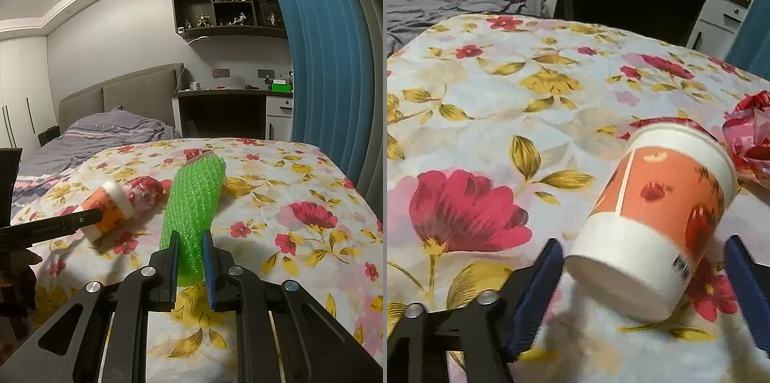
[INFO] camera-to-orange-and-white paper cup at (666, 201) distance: 4.2in
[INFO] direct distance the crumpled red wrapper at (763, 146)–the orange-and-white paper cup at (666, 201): 5.7in
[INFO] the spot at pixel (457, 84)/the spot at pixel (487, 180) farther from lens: the spot at pixel (457, 84)
